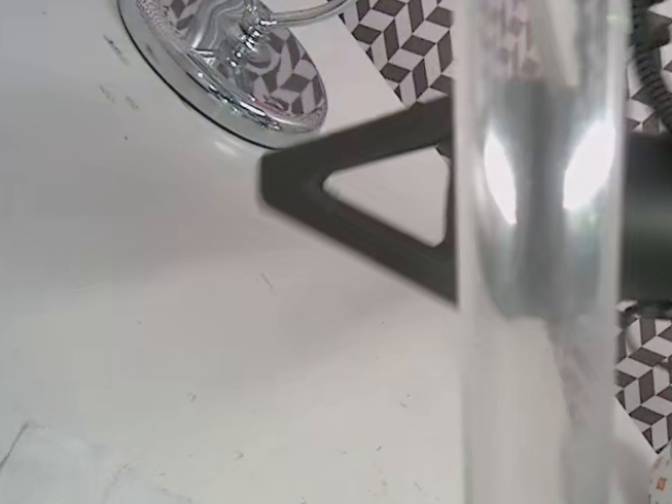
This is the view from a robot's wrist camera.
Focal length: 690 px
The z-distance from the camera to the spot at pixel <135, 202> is 15 in.
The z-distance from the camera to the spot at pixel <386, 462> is 15 in.
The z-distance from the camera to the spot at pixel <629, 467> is 22 in.
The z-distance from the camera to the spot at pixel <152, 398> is 13 in.
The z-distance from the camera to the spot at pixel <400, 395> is 17 in.
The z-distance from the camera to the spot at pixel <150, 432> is 12 in.
